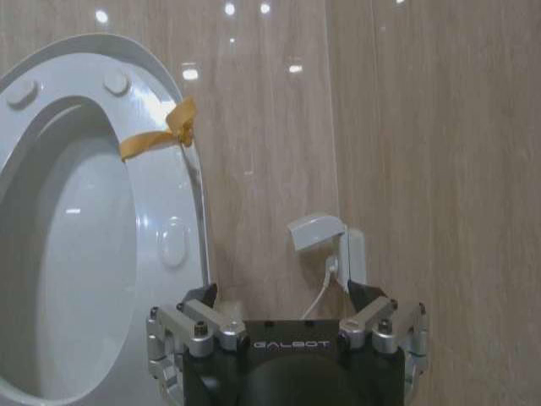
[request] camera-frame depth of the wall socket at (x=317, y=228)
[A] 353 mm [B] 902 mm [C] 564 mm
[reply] [C]
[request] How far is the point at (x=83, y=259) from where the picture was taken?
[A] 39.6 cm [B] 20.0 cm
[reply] [A]
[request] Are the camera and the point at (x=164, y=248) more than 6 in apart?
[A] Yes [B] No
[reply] [A]
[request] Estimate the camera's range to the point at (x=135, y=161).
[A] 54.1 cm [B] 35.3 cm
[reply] [B]
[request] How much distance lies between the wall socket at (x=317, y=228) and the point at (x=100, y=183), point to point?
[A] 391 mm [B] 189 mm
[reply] [A]
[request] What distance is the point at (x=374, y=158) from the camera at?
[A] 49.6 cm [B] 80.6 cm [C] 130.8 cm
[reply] [A]
